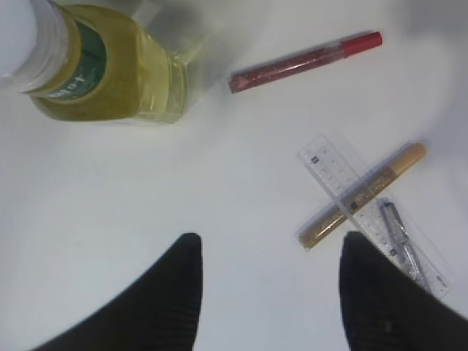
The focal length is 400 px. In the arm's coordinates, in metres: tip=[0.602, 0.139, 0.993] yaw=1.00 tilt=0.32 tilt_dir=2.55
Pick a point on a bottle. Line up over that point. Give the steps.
Bottle: at (85, 63)
Spot straight below the gripper: (266, 179)
Offset right in the image ~ -0.080 m
Offset up in the image ~ 0.067 m
Image right, in the arm's axes = (cos(yaw), sin(yaw)) = (cos(1.00), sin(1.00)) = (0.540, 0.841)
Image up, in the arm's axes = (-sin(yaw), cos(yaw)) = (-0.841, 0.540)
Move = offset right * image right + offset up * image up = -0.080 * (0.540, 0.841) + 0.067 * (-0.841, 0.540) = (-0.100, -0.031) m
Target = tip + move = (0.602, 0.139) + (-0.100, -0.031) = (0.502, 0.108) m
Distance to move = sqrt((-0.100)**2 + (-0.031)**2) = 0.105 m
Lined up before the move (within 0.02 m)? 0.105 >= 0.02, so no
